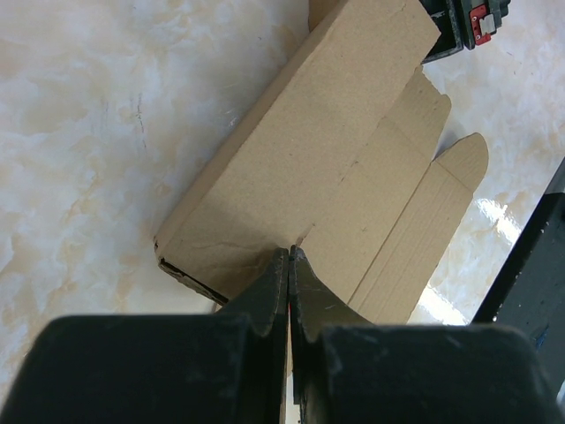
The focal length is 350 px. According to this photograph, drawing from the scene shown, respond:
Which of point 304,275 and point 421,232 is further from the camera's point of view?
point 421,232

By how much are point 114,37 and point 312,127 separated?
0.140 metres

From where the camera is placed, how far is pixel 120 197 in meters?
0.204

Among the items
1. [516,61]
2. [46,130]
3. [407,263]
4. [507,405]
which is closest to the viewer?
[507,405]

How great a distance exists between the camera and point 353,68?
15.9 cm

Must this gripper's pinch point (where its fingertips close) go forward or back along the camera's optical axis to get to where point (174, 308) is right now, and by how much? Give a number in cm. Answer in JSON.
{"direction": "forward", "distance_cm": 6.7}

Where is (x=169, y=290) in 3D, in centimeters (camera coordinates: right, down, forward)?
(-7.3, 4.8, 21.5)

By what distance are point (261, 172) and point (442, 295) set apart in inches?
8.84

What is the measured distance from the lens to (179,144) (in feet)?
0.709

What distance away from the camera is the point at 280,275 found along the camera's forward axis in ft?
0.359

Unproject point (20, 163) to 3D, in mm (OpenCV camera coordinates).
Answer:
(-146, -27, 186)

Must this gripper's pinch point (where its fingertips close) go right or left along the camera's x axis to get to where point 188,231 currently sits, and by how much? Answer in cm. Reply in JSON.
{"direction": "left", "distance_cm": 4.0}

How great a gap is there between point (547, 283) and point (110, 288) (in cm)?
38.5

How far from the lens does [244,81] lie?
0.755 feet

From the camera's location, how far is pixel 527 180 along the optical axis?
1.081ft

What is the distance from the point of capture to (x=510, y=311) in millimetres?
320

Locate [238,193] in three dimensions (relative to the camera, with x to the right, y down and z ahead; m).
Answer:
(-0.020, -0.008, 0.142)

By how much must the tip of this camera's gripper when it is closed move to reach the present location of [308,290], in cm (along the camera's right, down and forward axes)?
(0.5, 0.3, -5.3)

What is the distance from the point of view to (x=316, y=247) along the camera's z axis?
246 millimetres

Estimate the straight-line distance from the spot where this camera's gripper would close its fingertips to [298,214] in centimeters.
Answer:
1.9

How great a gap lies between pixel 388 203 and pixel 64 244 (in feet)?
0.727

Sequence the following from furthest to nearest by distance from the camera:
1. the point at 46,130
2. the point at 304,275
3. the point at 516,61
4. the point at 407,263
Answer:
the point at 516,61 > the point at 407,263 > the point at 46,130 > the point at 304,275

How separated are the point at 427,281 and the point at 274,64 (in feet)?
0.676

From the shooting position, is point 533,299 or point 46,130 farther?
point 533,299

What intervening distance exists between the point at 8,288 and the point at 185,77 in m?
0.157

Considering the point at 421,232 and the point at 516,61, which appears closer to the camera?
the point at 421,232

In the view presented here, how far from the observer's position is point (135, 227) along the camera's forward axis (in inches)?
8.17
